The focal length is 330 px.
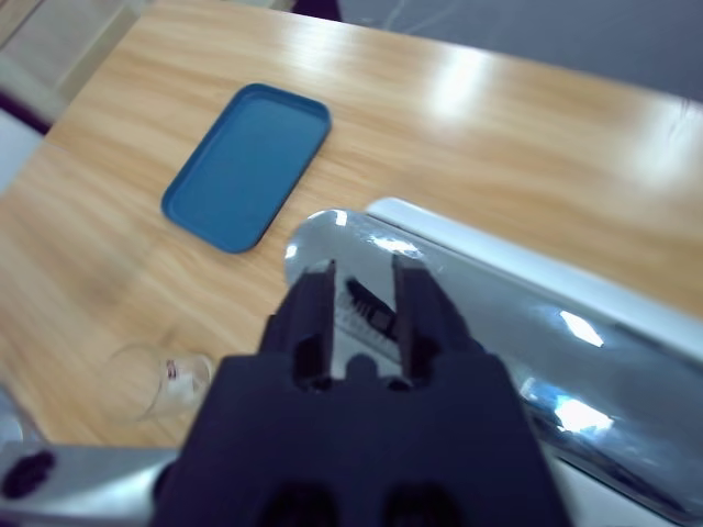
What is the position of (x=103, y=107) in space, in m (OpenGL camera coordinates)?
(-0.454, 0.305, -0.566)

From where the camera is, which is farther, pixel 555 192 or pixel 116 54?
pixel 116 54

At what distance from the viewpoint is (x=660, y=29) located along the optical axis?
1.199 m

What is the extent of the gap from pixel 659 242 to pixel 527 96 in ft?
0.717

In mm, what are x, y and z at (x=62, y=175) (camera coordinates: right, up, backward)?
(-501, 175, -536)

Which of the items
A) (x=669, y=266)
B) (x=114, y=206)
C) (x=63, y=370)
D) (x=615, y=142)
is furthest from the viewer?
(x=114, y=206)

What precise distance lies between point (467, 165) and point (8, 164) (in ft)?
2.683

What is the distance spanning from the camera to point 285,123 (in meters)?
0.460

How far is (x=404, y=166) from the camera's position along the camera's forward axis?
0.399 meters

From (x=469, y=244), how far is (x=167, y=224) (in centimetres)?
45.2

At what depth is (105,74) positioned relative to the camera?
59.6cm

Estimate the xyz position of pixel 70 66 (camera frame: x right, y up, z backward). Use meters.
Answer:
(-0.609, 0.448, -0.658)

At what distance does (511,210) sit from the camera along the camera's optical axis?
0.355 meters

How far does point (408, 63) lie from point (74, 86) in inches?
28.56

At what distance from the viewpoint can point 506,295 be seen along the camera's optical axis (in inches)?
4.84

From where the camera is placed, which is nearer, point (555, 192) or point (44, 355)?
point (555, 192)

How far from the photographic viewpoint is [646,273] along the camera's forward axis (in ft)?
1.014

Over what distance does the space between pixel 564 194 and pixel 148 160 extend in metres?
0.572

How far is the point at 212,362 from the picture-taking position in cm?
37.9

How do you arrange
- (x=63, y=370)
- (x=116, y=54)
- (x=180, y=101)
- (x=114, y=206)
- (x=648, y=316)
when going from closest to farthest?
1. (x=648, y=316)
2. (x=63, y=370)
3. (x=114, y=206)
4. (x=180, y=101)
5. (x=116, y=54)

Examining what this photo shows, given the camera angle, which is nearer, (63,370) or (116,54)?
(63,370)

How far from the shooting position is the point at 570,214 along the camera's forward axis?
340 millimetres

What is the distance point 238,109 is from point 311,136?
140mm
